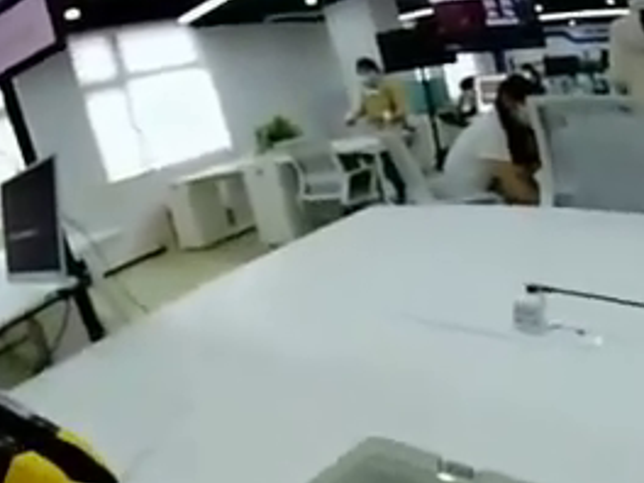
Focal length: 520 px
which nearer the surface at x=89, y=372 or the surface at x=32, y=91 ... the surface at x=89, y=372
depth at the surface at x=147, y=286 ... 167.7 in
the surface at x=506, y=367 depth estimate ... 19.7 in
the surface at x=369, y=296 depth ... 30.5 in
sensor-to-surface at x=496, y=332 distance ... 22.7 in
camera-to-surface at x=108, y=128 distance ... 199.2 in
